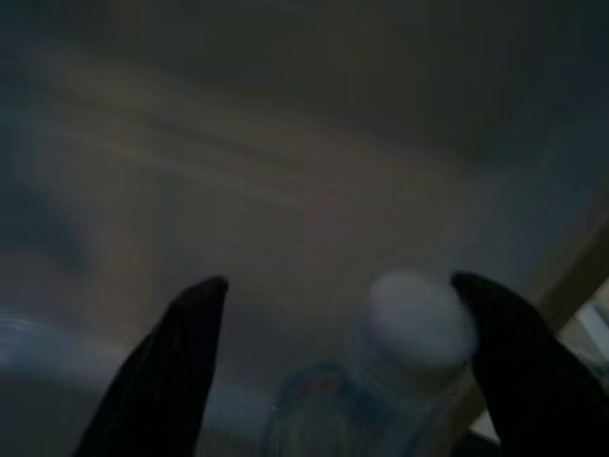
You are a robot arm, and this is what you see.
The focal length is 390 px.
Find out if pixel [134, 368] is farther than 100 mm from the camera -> no
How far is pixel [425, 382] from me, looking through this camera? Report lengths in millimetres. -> approx. 89 mm
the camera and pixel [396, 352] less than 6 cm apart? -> no
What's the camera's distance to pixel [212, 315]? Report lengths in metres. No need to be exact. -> approx. 0.10 m
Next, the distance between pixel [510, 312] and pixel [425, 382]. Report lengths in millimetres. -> approx. 25 mm
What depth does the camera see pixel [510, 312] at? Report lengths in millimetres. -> approx. 82 mm
